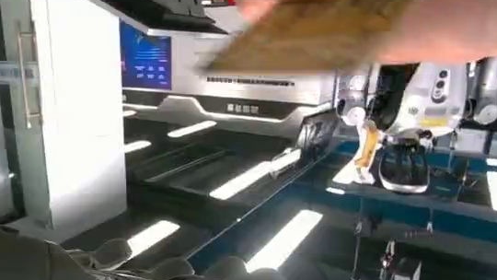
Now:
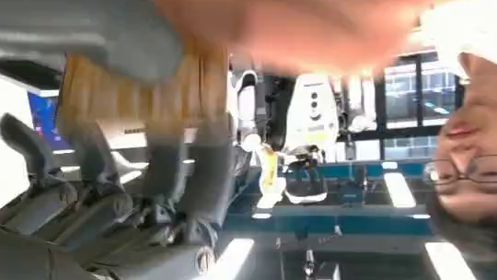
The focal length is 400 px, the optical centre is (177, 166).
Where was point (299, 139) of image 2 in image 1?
[412, 121]
